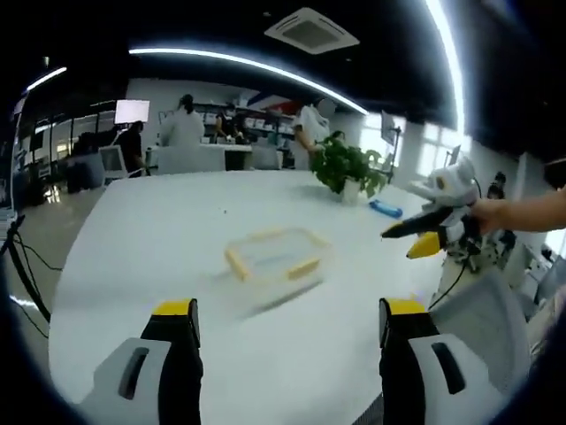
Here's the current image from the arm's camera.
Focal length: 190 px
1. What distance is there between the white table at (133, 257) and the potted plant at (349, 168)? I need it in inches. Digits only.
33.1
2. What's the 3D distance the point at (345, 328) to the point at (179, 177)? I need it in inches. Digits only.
40.7
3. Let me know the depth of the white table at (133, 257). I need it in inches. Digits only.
11.5
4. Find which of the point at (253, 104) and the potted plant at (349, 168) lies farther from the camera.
point at (253, 104)
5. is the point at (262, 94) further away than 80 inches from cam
yes
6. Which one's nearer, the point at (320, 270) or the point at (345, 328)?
point at (345, 328)
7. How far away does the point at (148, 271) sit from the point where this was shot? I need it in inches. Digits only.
10.8
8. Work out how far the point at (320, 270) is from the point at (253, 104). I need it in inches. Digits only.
218.1
